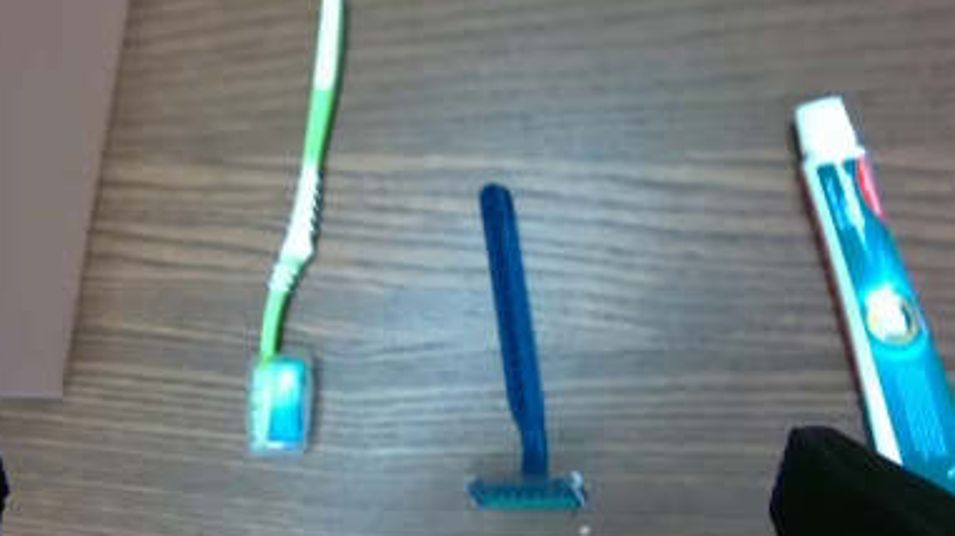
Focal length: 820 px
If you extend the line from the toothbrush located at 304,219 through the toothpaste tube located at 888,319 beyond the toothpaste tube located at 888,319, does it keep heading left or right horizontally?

Right

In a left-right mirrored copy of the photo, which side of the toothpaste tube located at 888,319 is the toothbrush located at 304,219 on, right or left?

Right

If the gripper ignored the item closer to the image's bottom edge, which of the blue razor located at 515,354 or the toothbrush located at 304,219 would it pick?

The toothbrush

